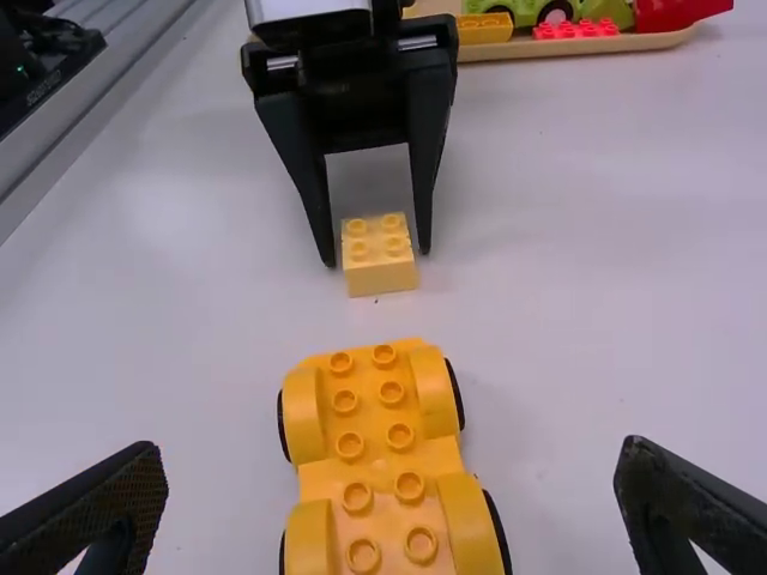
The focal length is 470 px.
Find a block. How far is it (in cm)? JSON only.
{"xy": [376, 250], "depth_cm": 21.3}
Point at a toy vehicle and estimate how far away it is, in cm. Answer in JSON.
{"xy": [372, 416], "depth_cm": 15.6}
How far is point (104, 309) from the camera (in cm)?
23.1
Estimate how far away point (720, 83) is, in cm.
32.1
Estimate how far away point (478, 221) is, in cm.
24.8
